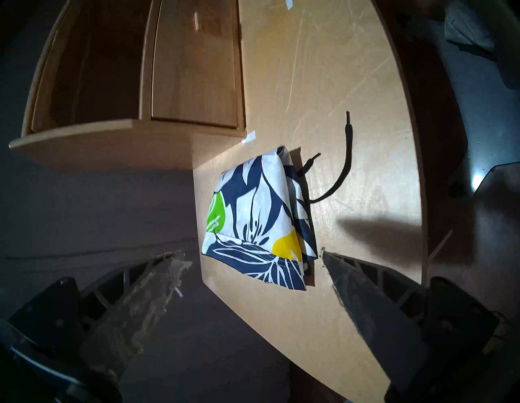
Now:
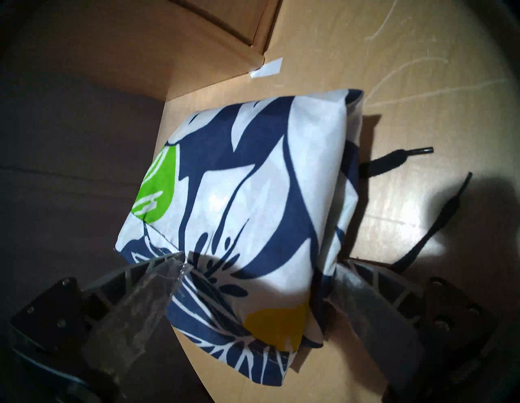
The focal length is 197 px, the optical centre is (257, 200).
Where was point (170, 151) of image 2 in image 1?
[217, 195]
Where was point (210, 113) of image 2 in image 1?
[230, 171]
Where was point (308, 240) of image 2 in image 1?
[282, 206]
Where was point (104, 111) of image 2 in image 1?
[141, 190]
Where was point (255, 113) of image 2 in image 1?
[250, 166]
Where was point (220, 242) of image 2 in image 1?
[253, 224]
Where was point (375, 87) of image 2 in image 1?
[294, 133]
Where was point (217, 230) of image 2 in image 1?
[250, 221]
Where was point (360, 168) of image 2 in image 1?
[298, 173]
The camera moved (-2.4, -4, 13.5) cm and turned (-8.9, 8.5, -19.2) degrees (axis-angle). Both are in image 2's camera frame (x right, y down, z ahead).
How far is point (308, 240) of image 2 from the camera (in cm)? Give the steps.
Match in image 1: (282, 206)
Lens distortion: small
Without the rotation = (282, 206) rotated by (8.9, -8.5, 19.2) degrees = (255, 179)
Parallax in y = 179 - 240 = -61 px
Pixels from centre = 179 - 200 = -21 px
Depth = (focal length * move down - pixels from centre * move ahead) / parallax = (197 * (-4) - (-21) * 13.5) / (-61) = (-788 - (-283.5)) / (-61) = -504.5 / (-61) = 8.3 cm
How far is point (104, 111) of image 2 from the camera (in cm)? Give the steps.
Match in image 1: (141, 190)
Lens distortion: too large to triangulate
Depth by eye ~ 73.1 cm
